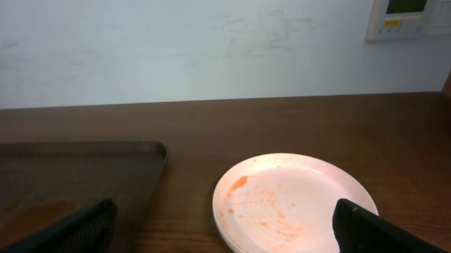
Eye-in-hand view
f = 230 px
(1) gripper pushed 5 centimeters where it points... still short of the plates seen at (x=225, y=239)?
Solution: yes
(2) Is the plates seen at (x=225, y=239) left or right of the gripper, and by how much in cm? Tell me briefly.
Solution: 0.2 centimeters to the right to line up with the plates seen at (x=225, y=239).
(3) In the image, to point at the plates seen at (x=225, y=239), up or down for the end effector? Tell me briefly.
Solution: Direction: down.
